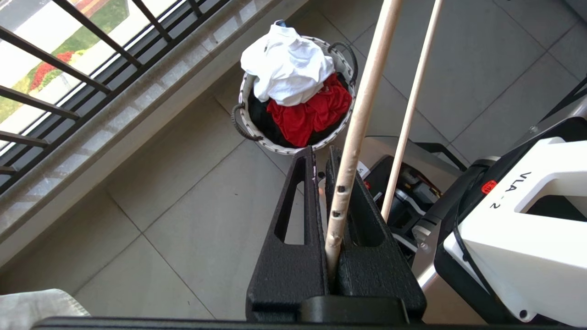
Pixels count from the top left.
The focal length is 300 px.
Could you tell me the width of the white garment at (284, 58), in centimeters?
22.2
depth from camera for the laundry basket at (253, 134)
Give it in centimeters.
93.3
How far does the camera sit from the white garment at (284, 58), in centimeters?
83.9
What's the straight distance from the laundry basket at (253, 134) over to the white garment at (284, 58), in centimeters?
24.2
